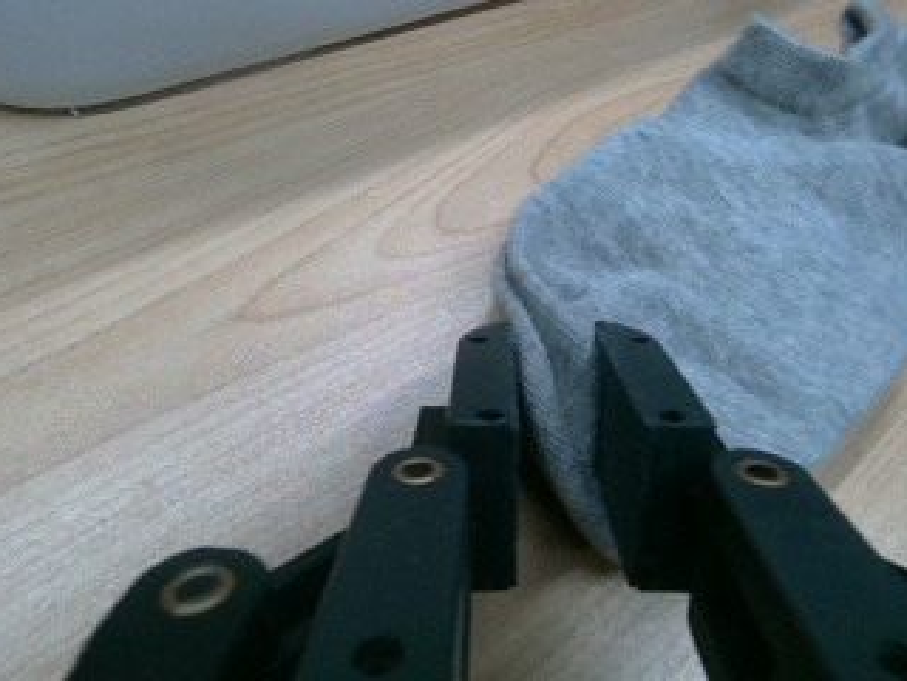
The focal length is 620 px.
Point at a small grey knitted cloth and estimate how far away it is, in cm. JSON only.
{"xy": [755, 231], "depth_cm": 12.9}
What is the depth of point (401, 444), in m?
0.108
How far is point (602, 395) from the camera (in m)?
0.089
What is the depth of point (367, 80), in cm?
16.0
